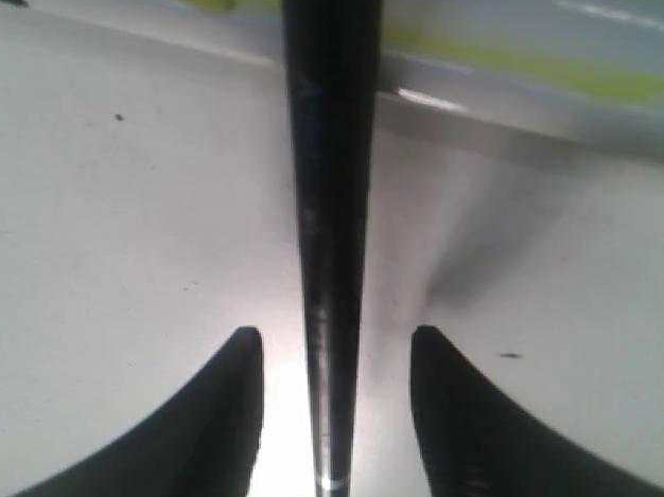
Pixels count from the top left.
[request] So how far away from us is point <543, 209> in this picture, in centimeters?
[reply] about 9.2 cm
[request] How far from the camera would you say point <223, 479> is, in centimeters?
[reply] about 8.5 cm
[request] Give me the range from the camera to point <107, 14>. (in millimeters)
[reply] about 86 mm
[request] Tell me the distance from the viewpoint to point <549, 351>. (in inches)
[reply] about 4.6 in
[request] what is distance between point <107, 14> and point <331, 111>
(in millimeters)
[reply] about 50 mm
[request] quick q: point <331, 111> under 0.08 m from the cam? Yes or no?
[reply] yes
